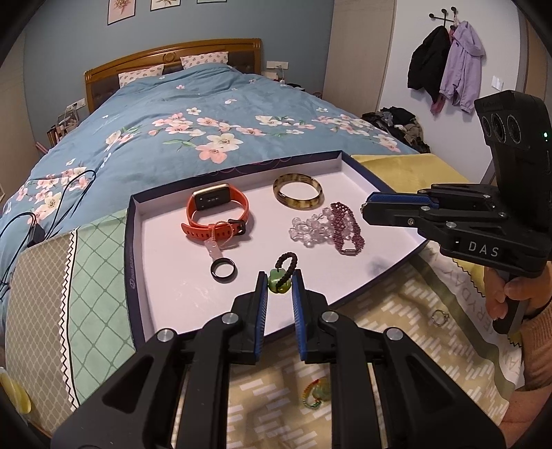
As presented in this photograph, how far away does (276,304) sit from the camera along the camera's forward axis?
6.38 inches

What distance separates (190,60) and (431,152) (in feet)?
7.166

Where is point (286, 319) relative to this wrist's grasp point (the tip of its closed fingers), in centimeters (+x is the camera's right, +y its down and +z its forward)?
(0.6, 4.1, 2.3)

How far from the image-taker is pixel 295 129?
0.683m

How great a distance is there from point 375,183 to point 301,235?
0.136m

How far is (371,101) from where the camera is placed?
1703mm

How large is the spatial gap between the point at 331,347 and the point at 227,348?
0.038m

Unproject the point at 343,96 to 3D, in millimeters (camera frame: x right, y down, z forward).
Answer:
(738, -1422, 2019)

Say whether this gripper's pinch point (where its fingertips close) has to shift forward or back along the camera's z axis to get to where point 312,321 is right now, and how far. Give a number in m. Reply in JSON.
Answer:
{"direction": "back", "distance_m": 0.051}

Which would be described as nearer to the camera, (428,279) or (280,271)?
(280,271)

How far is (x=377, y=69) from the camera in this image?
4.801ft

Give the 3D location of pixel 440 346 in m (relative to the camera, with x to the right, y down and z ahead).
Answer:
(0.152, 0.116, 0.130)

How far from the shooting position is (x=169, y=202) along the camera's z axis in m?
0.224

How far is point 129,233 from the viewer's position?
166 millimetres

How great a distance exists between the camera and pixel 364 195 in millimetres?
280

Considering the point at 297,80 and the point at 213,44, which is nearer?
the point at 213,44

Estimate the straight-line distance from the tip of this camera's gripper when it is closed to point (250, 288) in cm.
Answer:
5.0

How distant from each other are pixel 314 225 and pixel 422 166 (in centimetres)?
35.0

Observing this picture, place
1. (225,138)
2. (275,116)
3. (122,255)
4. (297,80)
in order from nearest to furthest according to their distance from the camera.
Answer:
(122,255), (225,138), (275,116), (297,80)

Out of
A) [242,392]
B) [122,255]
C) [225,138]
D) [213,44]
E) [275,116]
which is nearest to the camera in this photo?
[242,392]

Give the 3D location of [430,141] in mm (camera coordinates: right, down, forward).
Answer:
(1223, -655, 1296)

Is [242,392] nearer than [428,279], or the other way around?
[242,392]

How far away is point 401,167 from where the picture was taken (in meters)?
0.357

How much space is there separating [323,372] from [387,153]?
683mm

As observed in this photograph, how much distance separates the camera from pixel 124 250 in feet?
0.475

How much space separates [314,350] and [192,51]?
2.226 meters

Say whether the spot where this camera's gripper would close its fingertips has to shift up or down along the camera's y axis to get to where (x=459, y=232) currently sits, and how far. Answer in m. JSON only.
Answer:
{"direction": "up", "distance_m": 0.029}
